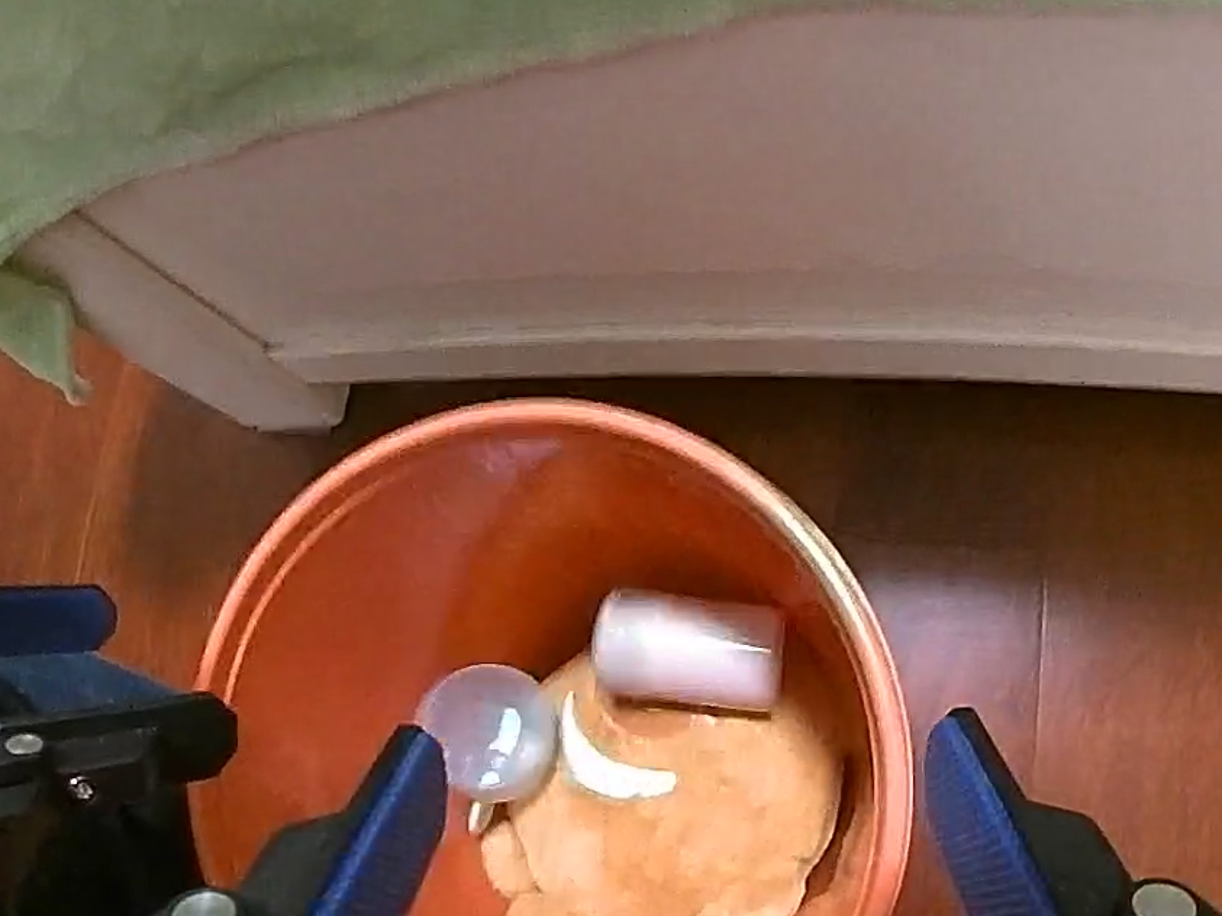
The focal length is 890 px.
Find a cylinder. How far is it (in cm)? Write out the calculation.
Pixel: (687, 648)
Opposite edges: (592, 643), (781, 662)
Span in the image = √((781 - 592)² + (662 - 643)²) = 190 px
Physical span ≈ 8.5 cm
Depth = focal length · physical span / span in the image = 890 · 8.5 / 190 = 39.8 cm
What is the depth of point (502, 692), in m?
0.412
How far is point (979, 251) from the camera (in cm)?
34.8
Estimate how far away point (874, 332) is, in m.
0.434
